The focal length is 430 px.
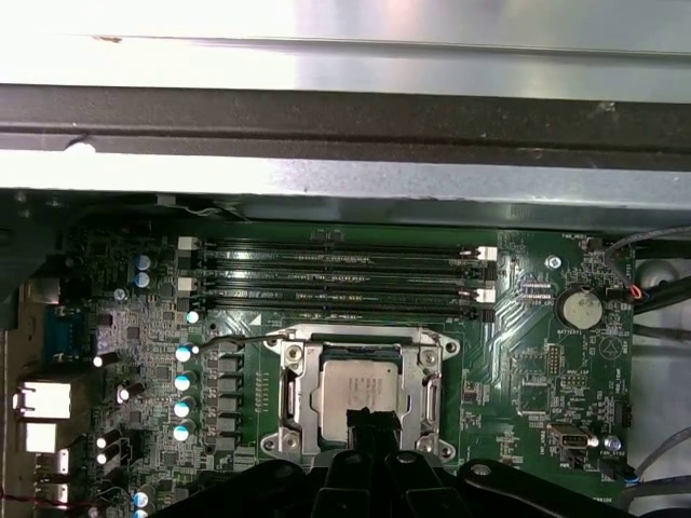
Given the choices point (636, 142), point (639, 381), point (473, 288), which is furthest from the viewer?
point (639, 381)

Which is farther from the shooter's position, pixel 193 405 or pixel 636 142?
pixel 193 405

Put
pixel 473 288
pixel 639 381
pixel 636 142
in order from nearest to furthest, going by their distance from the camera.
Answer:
pixel 636 142
pixel 473 288
pixel 639 381

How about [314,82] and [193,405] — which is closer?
[193,405]

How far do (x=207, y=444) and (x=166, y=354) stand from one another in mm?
53

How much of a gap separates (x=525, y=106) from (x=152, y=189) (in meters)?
0.068

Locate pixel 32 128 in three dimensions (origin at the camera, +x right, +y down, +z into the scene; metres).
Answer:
(-0.057, -0.025, 0.076)

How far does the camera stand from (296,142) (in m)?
0.076

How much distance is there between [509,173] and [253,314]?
0.175 m

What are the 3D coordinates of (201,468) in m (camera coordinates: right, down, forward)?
(-0.078, 0.110, 0.227)

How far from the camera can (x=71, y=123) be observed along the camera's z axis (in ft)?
0.249

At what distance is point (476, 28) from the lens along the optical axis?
0.794 ft

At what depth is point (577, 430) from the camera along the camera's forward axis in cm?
21.8

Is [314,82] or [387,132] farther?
[314,82]

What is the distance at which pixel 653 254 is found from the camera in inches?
9.39

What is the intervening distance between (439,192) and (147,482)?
0.772 feet

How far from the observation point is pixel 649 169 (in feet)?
0.248

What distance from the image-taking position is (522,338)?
224 millimetres

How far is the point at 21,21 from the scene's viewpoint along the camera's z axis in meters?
0.245

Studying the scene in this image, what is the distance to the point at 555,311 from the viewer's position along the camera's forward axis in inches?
8.81

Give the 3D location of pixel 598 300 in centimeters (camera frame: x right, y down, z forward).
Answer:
(13.0, 1.8, 21.8)

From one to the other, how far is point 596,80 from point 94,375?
31.9 centimetres
